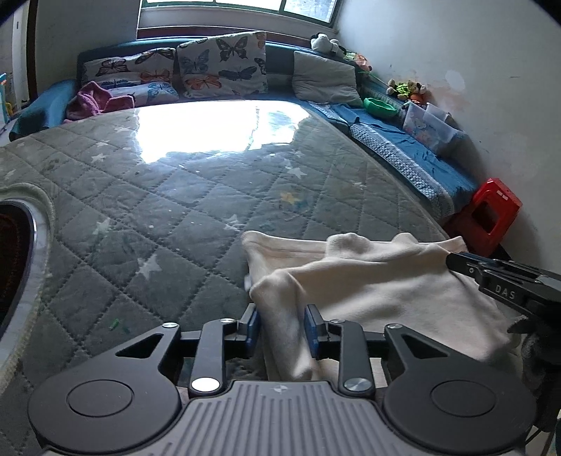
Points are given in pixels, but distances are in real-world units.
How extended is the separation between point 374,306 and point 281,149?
272 millimetres

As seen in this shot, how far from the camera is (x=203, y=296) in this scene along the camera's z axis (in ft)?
0.62

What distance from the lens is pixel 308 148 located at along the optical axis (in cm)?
38.9

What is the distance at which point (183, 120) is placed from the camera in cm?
38.0

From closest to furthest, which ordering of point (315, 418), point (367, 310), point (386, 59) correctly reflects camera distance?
point (315, 418), point (367, 310), point (386, 59)

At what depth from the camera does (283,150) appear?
0.37 m

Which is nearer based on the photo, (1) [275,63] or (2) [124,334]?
(2) [124,334]

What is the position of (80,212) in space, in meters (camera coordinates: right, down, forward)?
(-0.210, -0.037, 0.211)

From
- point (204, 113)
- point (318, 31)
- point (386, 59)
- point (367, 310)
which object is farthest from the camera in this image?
point (318, 31)

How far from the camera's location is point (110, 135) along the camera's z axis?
1.041 feet

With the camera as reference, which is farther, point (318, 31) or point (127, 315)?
point (318, 31)

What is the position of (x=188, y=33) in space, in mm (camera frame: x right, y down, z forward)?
(-749, -1709, 1446)

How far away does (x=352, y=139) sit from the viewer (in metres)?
1.60

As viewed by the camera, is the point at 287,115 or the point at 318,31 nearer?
the point at 287,115

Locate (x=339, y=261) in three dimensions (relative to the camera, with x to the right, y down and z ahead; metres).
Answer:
(0.045, 0.011, 0.199)

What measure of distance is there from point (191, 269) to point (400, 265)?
0.18 meters

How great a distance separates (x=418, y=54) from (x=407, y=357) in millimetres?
2622

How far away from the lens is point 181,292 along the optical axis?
18.7 cm

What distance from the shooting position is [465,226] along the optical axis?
4.765 ft

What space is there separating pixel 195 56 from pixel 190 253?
1.73 metres

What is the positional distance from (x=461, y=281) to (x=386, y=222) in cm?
12.1

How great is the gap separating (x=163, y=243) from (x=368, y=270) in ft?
0.57

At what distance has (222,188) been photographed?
0.915 feet
